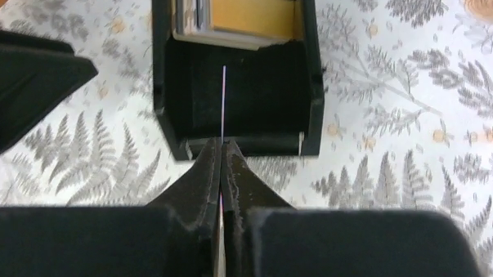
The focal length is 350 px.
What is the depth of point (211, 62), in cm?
33.1
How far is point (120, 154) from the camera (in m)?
0.339
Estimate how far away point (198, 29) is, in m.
0.277
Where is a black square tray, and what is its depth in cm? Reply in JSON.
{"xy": [314, 67], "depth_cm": 24.2}
